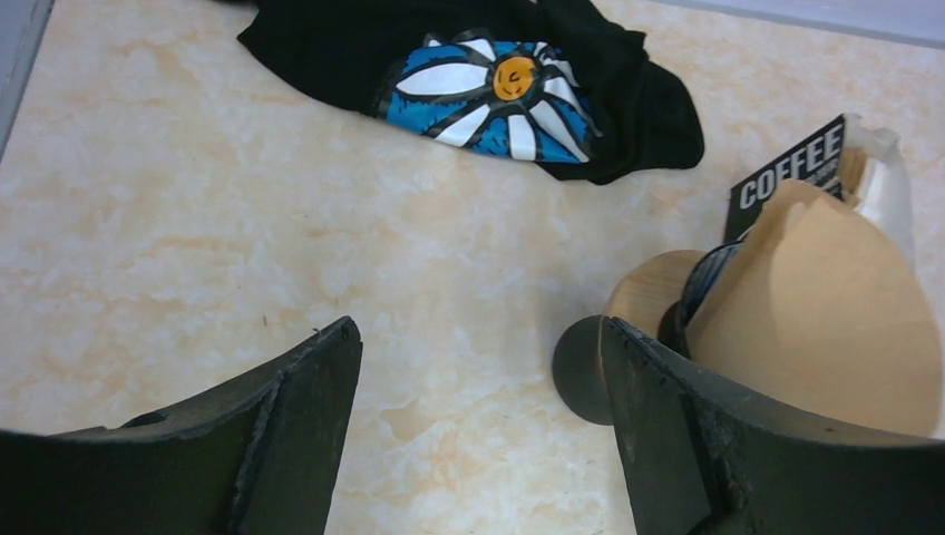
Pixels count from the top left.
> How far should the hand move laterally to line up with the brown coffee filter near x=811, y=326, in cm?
12.9 cm to the right.
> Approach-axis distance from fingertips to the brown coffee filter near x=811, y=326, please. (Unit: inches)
0.8 in.
